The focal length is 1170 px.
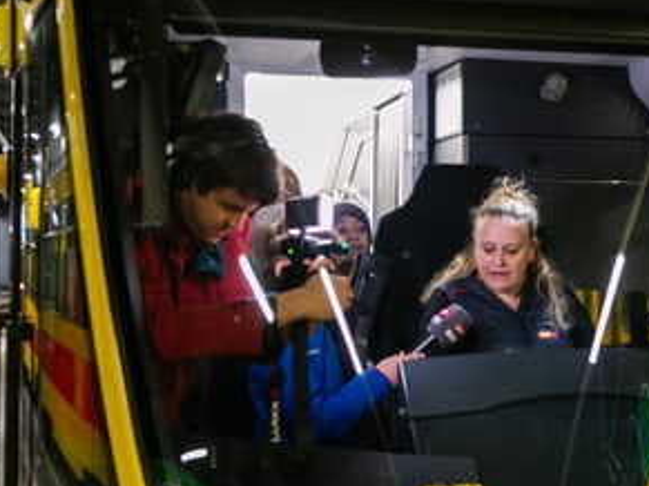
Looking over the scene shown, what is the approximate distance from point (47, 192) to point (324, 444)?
33.0 inches

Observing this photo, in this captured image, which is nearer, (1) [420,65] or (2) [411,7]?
(2) [411,7]

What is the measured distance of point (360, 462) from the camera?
2.64 m

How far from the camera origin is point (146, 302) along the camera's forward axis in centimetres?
225

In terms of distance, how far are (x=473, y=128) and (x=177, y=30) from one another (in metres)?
1.04

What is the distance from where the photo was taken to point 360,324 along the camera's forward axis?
9.61ft

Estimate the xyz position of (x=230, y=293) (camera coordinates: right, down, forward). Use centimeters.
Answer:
(-20, 11, 260)

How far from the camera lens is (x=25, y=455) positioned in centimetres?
267

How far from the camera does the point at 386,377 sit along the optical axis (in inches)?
112

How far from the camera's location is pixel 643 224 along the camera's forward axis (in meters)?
3.03

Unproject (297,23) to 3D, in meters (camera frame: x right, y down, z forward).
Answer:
(-0.05, -0.43, 2.29)

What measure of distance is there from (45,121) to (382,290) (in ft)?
3.23

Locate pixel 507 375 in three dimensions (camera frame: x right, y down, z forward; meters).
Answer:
(0.44, 0.32, 2.81)

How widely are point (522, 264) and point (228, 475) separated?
1.01 m

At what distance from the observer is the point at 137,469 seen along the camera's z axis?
2122mm

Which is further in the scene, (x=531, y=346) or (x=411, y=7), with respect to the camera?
(x=531, y=346)

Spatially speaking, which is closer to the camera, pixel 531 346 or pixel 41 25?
pixel 41 25

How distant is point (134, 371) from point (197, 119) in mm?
528

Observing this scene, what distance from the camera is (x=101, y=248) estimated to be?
7.08ft

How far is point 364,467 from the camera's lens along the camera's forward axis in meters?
2.63

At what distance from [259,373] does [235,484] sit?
0.84ft
